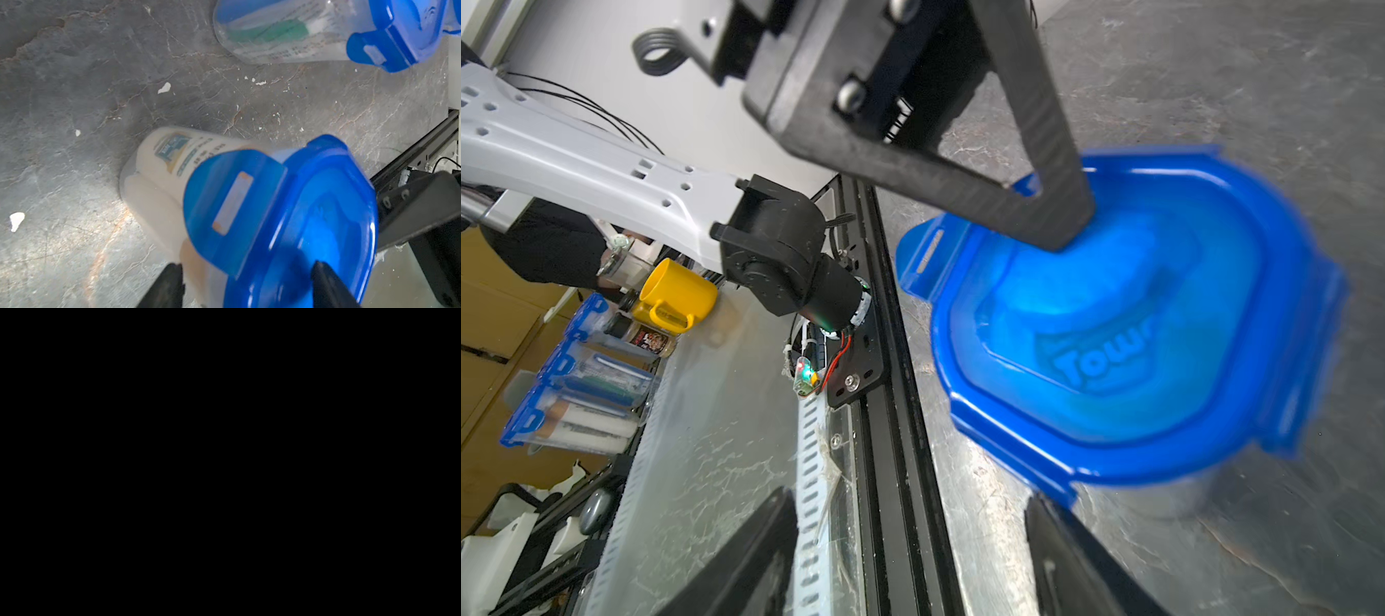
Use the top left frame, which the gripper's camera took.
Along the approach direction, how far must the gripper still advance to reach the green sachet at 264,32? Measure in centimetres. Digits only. 13.3
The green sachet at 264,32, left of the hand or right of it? right
